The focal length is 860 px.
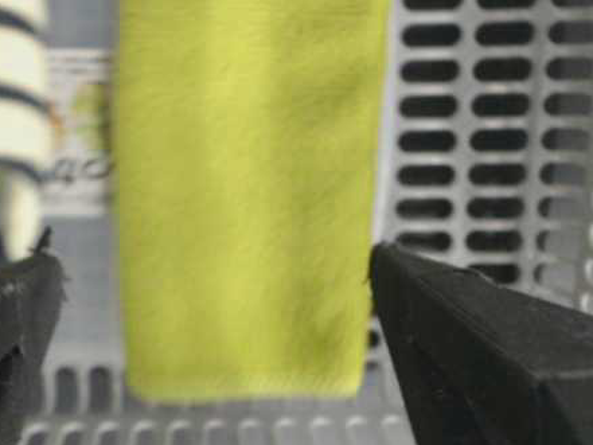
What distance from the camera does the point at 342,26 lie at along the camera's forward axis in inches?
9.38

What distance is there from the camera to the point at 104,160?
0.856ft

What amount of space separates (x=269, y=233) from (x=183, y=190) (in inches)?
1.09

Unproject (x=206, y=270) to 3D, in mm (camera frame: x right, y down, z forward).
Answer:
(-26, 14, 246)

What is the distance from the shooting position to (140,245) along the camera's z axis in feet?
0.81

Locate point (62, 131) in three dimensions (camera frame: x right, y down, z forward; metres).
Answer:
(-0.072, -0.028, 0.259)

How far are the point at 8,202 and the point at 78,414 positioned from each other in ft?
0.31

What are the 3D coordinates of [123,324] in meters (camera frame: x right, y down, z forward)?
(-0.051, 0.030, 0.250)

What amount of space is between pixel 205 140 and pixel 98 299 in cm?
6.7

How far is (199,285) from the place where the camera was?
0.25 metres

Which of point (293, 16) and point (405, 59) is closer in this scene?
point (293, 16)

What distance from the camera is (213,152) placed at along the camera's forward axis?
0.24 metres

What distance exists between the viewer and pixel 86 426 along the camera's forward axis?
0.976ft

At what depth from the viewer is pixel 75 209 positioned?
26.3 centimetres

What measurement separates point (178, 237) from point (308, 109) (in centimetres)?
5.2

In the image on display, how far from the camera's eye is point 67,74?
0.26 m

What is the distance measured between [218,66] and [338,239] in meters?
0.06

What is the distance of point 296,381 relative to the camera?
0.818ft

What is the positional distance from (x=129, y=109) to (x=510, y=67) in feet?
0.53

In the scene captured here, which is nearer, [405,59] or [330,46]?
[330,46]
